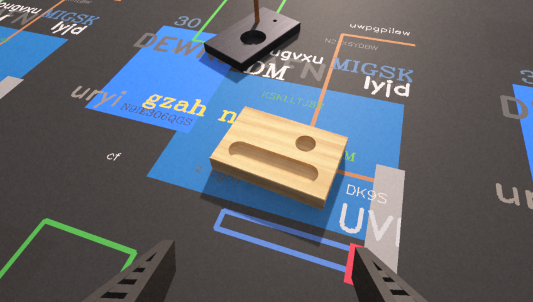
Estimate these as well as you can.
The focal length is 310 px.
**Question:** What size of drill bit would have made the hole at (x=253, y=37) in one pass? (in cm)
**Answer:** 2.8 cm

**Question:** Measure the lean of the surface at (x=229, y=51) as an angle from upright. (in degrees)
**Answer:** 90°

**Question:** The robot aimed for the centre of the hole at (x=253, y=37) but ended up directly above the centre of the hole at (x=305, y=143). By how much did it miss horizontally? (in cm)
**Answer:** 15.4 cm

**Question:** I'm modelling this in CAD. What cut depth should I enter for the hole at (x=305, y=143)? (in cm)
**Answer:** 0.7 cm

